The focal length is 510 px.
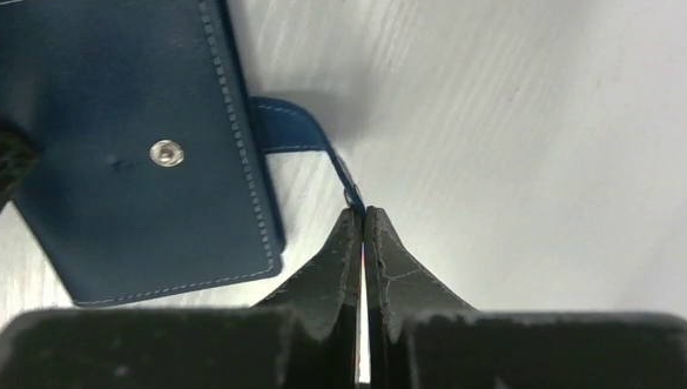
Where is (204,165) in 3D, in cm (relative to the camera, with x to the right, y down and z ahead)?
(-4.4, -1.0, 16.3)

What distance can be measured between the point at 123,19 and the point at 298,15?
0.159 feet

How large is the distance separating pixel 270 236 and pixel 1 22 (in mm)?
99

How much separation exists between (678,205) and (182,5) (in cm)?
20.6

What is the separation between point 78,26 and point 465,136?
12.5 cm

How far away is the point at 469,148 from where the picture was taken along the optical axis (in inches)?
7.12

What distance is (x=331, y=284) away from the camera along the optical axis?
90 mm

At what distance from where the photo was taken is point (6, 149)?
0.477 feet

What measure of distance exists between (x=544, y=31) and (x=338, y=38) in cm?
6.8

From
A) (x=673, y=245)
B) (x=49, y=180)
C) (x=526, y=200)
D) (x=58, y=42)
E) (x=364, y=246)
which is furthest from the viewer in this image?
(x=673, y=245)

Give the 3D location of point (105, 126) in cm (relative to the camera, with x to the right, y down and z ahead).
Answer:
(-7.1, -2.0, 15.3)

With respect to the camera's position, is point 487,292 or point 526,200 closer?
point 526,200

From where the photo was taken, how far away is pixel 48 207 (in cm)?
16.4

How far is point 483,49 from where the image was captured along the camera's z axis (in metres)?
0.162

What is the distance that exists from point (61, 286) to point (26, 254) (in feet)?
0.057

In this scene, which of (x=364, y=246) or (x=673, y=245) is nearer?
(x=364, y=246)

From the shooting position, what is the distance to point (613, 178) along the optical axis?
19.6cm

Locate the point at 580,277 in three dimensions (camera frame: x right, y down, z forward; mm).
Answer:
(105, 37, 222)

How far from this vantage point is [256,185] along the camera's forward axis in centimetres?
16.9

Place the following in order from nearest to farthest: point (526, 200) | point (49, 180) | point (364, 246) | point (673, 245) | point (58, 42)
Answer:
point (364, 246) → point (58, 42) → point (49, 180) → point (526, 200) → point (673, 245)

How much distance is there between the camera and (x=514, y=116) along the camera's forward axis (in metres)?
0.177

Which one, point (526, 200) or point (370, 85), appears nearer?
point (370, 85)

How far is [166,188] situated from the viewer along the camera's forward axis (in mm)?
166
